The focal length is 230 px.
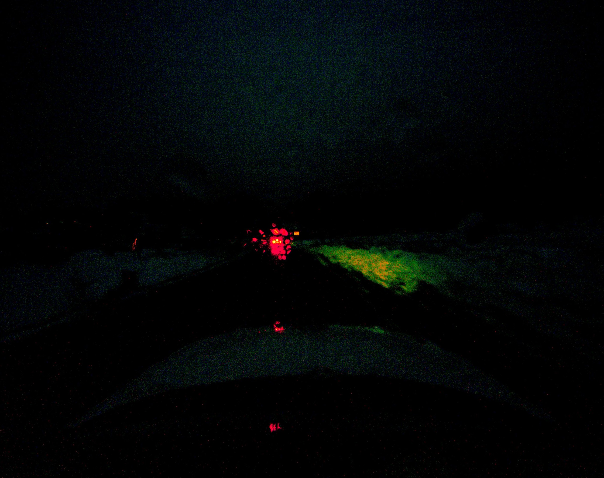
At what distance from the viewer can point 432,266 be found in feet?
18.7

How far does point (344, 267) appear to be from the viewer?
34.7ft

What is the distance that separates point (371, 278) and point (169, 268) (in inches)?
1140

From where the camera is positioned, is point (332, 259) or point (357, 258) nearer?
point (357, 258)

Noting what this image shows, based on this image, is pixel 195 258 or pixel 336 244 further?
pixel 195 258

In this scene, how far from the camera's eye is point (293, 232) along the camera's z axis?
40.9 m

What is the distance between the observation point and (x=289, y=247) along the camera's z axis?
40.8 meters

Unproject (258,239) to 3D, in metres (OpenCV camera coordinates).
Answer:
(-13.68, 0.48, 64.17)

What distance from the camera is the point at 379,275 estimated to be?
7012 mm

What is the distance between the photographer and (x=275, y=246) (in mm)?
44202

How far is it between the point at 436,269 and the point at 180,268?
28062mm

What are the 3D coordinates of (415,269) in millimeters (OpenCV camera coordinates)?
(2961, 848, 6128)

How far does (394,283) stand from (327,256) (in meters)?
10.3

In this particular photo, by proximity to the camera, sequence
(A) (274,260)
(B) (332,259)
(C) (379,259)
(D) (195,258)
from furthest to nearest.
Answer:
(D) (195,258)
(A) (274,260)
(B) (332,259)
(C) (379,259)

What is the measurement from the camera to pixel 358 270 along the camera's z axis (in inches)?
340

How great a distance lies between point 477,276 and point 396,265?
289 centimetres

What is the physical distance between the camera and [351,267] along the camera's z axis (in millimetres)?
9827

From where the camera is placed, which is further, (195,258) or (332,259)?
(195,258)

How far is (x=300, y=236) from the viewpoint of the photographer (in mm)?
40994

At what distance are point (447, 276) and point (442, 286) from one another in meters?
0.49

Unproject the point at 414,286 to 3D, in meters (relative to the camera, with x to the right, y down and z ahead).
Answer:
(2.45, 1.09, 5.11)

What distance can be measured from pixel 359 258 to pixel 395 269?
13.5 feet

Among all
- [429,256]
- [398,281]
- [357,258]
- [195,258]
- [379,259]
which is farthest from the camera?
[195,258]
